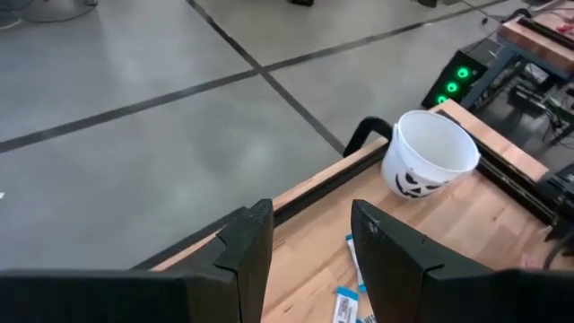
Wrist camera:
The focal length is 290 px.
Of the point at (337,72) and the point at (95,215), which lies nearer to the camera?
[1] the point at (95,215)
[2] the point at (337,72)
1

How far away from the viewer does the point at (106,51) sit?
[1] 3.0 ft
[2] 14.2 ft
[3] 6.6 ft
3

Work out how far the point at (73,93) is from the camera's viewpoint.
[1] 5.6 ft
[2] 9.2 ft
1

